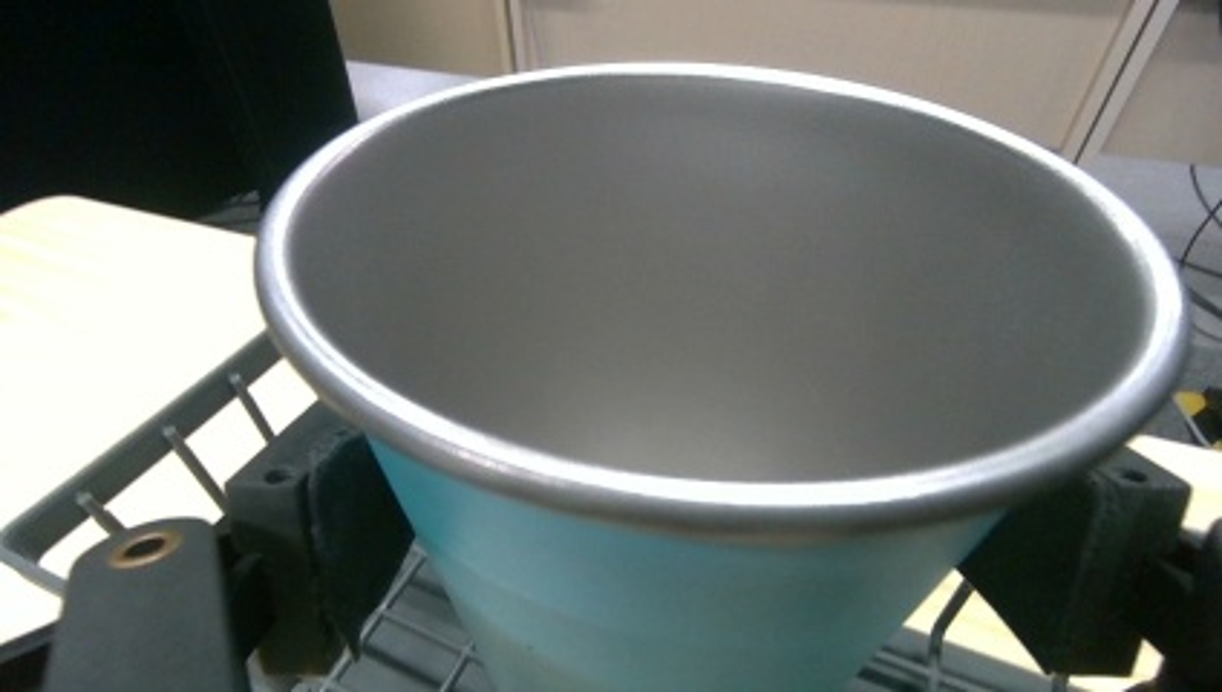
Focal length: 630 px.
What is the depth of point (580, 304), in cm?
12.2
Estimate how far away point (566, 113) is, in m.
0.101
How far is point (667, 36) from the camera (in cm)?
129.2
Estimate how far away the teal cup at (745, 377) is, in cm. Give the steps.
True size ≈ 6.5 cm
Edge pixels: (304, 377), (1174, 377)
Size in pixels = 1174 − 304 = 870 px
Distance = focal length × true size / size in pixels = 630 × 6.5 / 870 = 4.7 cm
